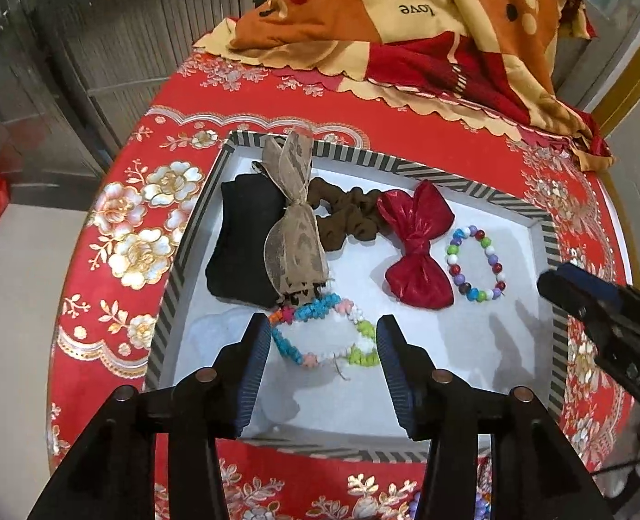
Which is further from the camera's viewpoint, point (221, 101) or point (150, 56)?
point (150, 56)

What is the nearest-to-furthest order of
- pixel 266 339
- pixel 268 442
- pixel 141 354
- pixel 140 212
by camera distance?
pixel 266 339 < pixel 268 442 < pixel 141 354 < pixel 140 212

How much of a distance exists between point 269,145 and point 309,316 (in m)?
0.13

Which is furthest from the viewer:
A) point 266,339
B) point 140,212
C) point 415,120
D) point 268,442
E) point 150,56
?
point 150,56

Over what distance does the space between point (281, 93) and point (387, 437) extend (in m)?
0.36

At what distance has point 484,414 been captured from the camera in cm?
6.5

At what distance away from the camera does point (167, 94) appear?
27.6 cm

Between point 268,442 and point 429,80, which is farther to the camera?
point 429,80

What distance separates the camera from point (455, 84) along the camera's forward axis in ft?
1.02

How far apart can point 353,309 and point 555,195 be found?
0.34m

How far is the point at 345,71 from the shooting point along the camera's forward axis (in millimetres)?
309

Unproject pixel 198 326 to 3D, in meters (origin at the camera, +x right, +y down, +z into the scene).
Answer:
(-0.075, 0.041, 0.163)

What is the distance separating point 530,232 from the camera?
9.98 inches

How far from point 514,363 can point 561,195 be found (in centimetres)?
26.7

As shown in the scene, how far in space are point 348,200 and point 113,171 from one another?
23.9cm

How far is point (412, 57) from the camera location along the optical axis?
303 mm

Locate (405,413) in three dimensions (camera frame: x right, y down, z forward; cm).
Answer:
(2.6, 4.7, 7.5)

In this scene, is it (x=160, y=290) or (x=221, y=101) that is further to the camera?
(x=221, y=101)

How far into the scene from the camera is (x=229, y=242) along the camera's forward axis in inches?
7.48

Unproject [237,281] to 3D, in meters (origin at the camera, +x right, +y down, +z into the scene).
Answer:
(-0.055, 0.015, 0.185)

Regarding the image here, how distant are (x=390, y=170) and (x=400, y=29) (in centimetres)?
27.7

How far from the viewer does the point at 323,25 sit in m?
0.30

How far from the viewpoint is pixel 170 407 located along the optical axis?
7.0cm
